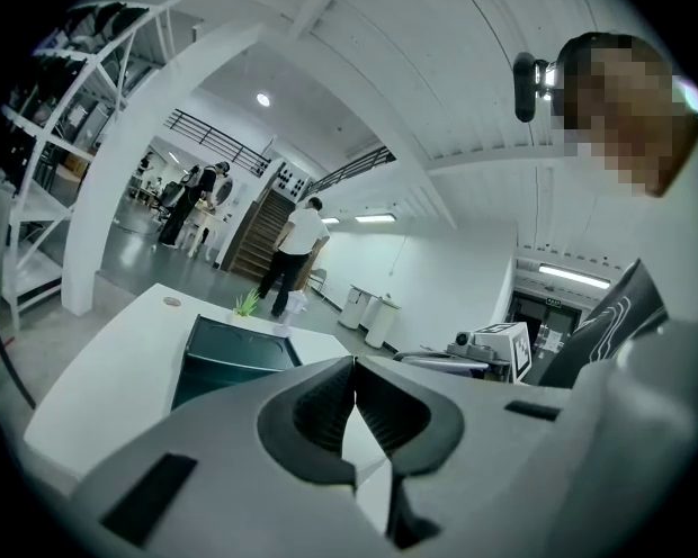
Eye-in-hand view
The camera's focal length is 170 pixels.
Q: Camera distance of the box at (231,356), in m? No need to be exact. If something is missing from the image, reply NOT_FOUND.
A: 0.3 metres
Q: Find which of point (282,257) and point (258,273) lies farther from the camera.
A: point (258,273)
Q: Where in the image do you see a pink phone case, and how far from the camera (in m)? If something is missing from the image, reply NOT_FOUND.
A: NOT_FOUND
